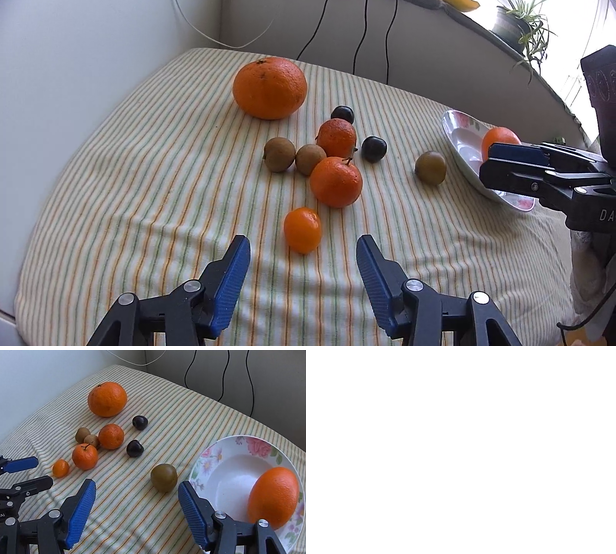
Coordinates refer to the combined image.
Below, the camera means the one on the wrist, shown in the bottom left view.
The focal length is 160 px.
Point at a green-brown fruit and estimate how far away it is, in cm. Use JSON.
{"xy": [163, 478], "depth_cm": 17.5}
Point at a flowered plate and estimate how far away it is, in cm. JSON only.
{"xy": [225, 459], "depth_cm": 18.0}
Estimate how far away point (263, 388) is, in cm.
30.3
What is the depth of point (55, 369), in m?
0.336
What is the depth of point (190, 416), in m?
0.262
